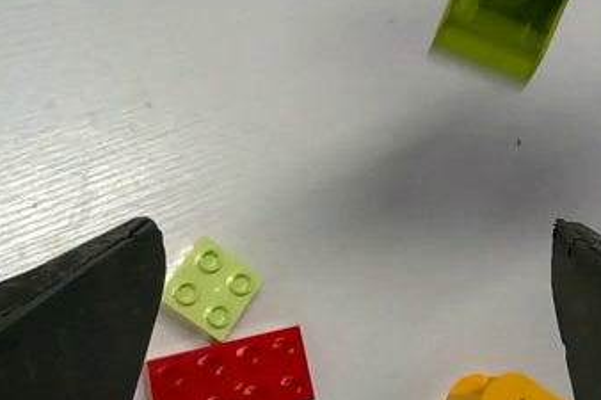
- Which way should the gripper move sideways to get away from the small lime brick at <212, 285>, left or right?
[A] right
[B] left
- A
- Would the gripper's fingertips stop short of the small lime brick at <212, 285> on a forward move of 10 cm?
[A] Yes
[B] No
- B
